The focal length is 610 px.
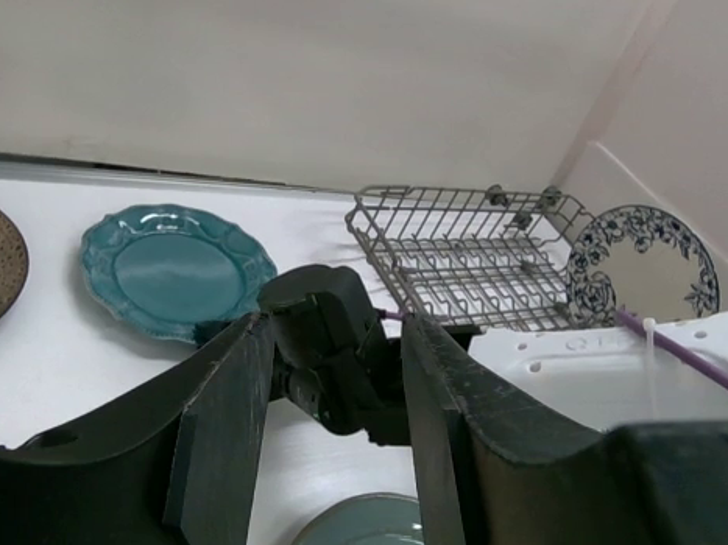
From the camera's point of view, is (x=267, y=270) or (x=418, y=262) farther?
(x=418, y=262)

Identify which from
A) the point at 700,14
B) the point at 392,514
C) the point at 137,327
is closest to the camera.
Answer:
the point at 392,514

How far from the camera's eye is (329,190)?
36.19 inches

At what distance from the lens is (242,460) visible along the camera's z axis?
112 mm

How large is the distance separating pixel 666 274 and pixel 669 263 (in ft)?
0.047

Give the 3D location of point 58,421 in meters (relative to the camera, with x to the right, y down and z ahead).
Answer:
(-0.244, 0.119, 0.484)

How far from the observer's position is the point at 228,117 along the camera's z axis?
2.543 ft

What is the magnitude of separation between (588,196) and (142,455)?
3.620ft

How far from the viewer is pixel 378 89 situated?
83.5 cm

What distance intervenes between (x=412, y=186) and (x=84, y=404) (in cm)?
62.3

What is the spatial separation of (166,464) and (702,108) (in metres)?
1.004

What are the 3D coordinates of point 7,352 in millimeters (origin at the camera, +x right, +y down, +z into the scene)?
(-301, 68, 510)

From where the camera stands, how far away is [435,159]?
97.0 cm

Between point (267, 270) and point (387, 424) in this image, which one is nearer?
point (387, 424)

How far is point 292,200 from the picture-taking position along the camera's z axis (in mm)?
836

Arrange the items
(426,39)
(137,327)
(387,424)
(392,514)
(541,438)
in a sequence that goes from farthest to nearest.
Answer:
(426,39) → (137,327) → (392,514) → (387,424) → (541,438)

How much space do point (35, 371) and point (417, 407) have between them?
490 mm

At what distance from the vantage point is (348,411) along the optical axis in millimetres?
433

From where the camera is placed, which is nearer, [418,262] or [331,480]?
[331,480]

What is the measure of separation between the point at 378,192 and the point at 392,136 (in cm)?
9.3

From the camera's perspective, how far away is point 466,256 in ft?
2.917

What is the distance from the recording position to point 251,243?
0.702 metres

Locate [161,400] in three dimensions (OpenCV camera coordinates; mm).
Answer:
(-30, 19, 90)
